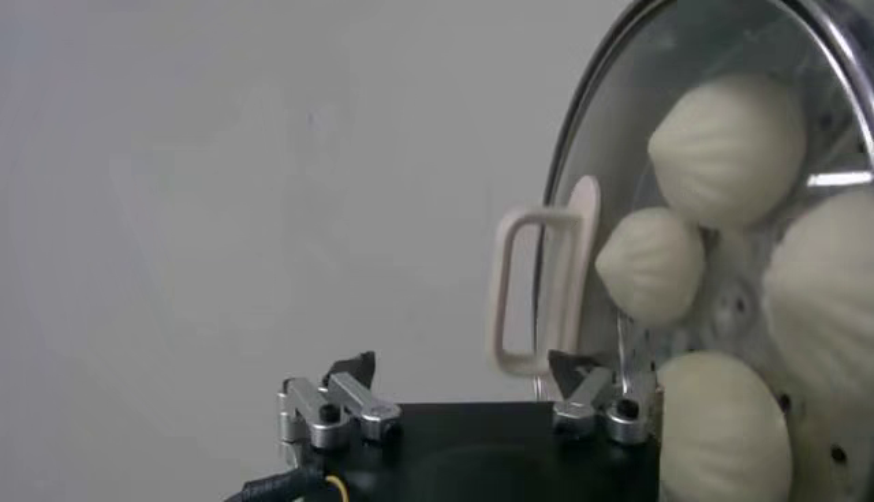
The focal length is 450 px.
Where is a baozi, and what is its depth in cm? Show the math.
Location: (729, 138)
Opposite edges: (709, 83), (754, 220)
Apparent size = sqrt((754 - 709)**2 + (220 - 83)**2) = 144 px
Actual size ~ 7.3 cm
Distance from the camera = focal length * actual size / apparent size = 450 * 7.3 / 144 = 22.8 cm
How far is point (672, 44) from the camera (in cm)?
26.0
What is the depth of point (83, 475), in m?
0.555
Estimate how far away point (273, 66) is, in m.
0.521
